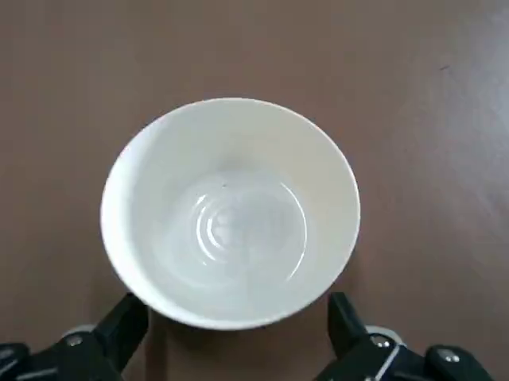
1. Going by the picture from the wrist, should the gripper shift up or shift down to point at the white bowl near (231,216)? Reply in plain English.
Up.
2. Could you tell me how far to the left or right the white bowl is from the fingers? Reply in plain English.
About 0.007 m left.
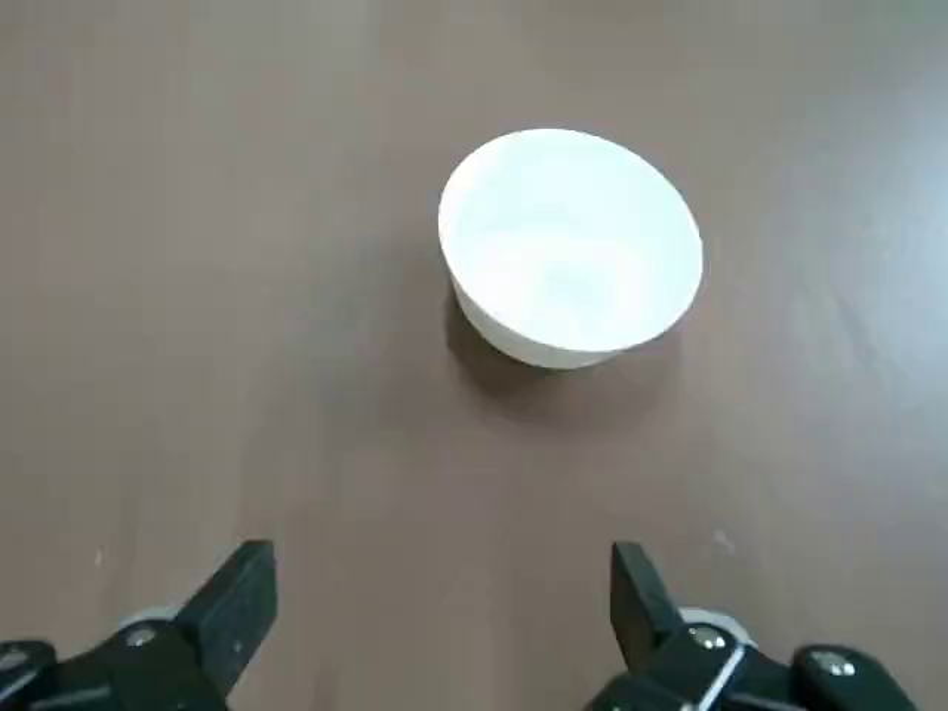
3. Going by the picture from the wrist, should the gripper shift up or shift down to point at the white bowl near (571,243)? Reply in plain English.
Up.
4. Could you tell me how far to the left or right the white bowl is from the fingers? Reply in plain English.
About 0.055 m right.
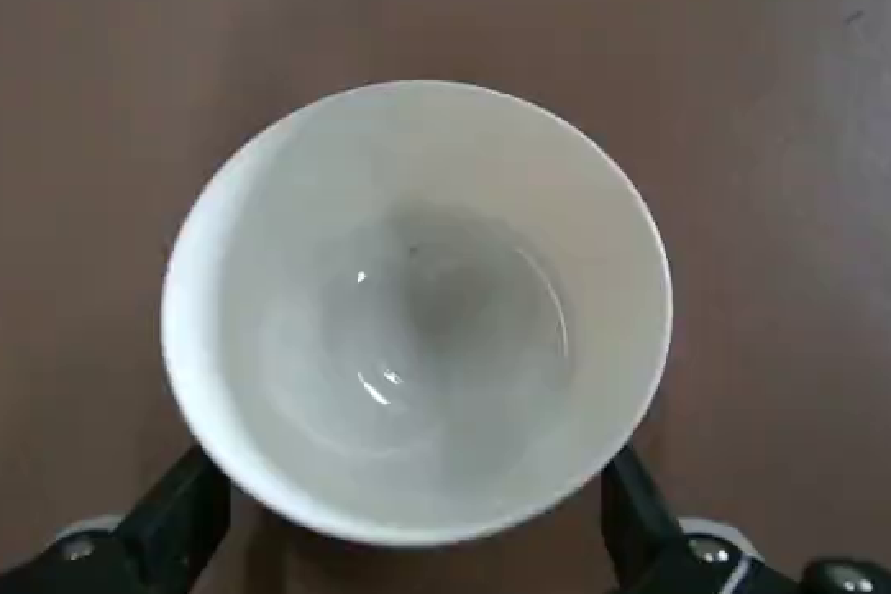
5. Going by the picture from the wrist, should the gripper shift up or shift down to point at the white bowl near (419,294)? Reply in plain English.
Up.
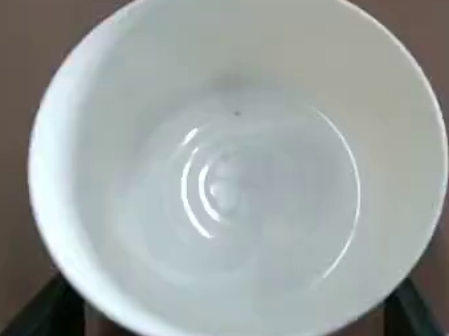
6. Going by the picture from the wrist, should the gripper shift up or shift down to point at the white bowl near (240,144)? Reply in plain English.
Up.
